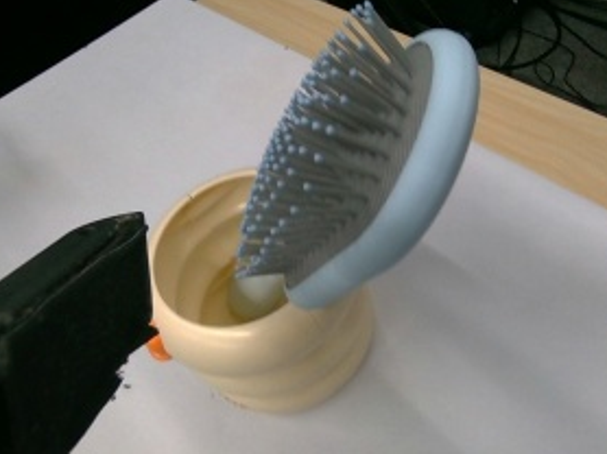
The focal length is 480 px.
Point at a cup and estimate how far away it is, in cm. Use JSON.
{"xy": [278, 361], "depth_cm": 19.5}
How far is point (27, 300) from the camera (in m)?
0.06
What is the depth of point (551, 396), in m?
0.24
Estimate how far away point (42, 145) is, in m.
0.43
